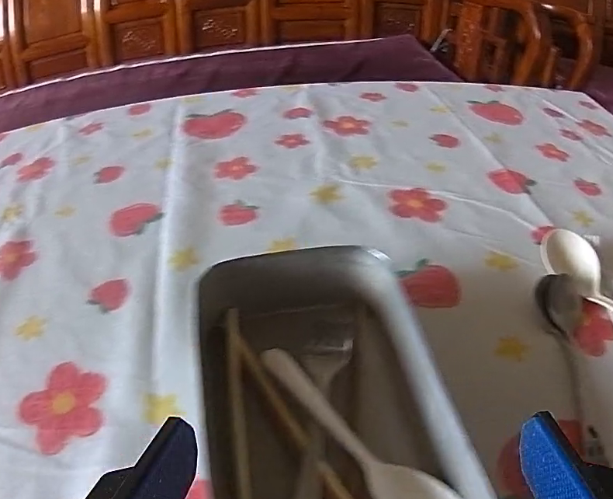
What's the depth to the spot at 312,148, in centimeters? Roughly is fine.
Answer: about 52 centimeters
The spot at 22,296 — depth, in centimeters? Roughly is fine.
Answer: about 35 centimeters
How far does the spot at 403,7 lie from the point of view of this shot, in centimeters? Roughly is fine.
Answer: about 120 centimeters
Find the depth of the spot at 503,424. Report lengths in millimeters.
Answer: about 261 millimeters
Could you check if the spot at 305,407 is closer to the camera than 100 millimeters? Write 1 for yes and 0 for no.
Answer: 0
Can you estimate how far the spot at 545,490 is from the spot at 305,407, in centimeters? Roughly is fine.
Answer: about 20 centimeters
